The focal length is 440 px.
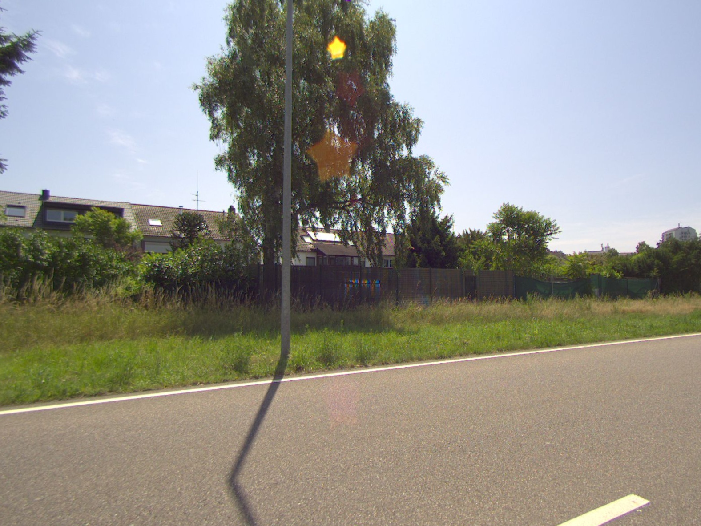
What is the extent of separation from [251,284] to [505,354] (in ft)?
40.1

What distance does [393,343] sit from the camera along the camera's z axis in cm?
858

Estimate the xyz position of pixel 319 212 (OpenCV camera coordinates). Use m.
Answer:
(-1.59, -2.53, 22.66)

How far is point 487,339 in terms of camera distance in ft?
29.7

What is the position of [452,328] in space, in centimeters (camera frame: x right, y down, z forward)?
(258, 158, 1103)

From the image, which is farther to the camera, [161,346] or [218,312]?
[218,312]

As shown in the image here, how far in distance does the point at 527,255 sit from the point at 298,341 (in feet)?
65.7

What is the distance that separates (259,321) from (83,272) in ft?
28.8

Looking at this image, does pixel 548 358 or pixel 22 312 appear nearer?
pixel 548 358

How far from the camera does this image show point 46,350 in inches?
289

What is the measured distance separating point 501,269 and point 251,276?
1441 cm

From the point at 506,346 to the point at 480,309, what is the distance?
5511 millimetres

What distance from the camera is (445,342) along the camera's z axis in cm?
848

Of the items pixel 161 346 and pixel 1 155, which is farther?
pixel 1 155

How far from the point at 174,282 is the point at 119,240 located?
26637 mm

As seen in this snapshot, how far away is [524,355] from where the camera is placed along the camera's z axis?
7900 millimetres

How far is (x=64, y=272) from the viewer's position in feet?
50.8

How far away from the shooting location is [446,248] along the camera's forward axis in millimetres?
25395

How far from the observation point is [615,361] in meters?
7.59

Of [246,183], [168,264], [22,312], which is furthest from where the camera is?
[246,183]

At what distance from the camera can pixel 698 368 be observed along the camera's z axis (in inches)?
278

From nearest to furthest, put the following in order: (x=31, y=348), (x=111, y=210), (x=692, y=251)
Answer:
(x=31, y=348) → (x=692, y=251) → (x=111, y=210)

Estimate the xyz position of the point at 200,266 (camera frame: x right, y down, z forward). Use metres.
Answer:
(-5.95, 0.15, 17.48)
